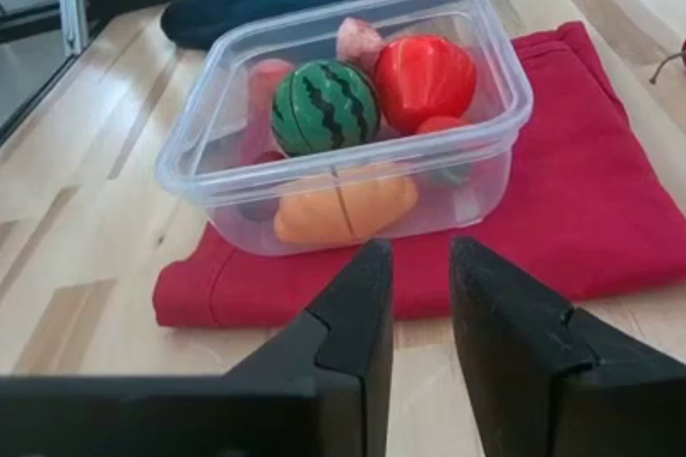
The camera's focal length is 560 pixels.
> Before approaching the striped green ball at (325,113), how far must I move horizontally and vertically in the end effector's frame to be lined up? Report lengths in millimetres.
left by 32 millimetres and down by 23 millimetres
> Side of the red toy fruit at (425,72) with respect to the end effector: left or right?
right
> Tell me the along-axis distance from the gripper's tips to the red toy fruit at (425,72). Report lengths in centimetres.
about 20.8 centimetres
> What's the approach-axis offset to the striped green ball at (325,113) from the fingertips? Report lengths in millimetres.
about 185 millimetres
